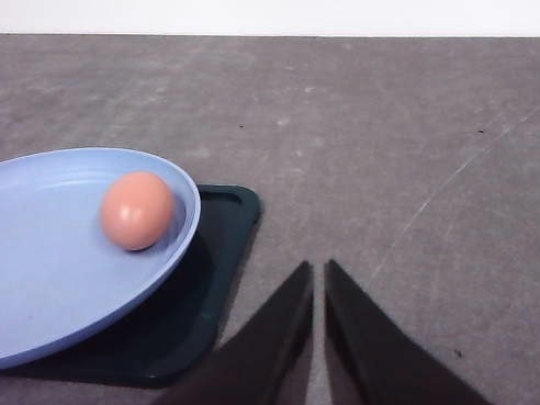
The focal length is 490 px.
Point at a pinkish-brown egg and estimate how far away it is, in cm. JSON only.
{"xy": [137, 202], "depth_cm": 29.6}
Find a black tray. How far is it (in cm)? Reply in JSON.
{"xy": [157, 341], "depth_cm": 25.9}
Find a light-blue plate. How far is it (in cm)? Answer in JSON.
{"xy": [45, 281], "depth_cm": 29.3}
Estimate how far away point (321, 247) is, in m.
0.324
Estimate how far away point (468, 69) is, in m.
0.590
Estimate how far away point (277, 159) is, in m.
0.420
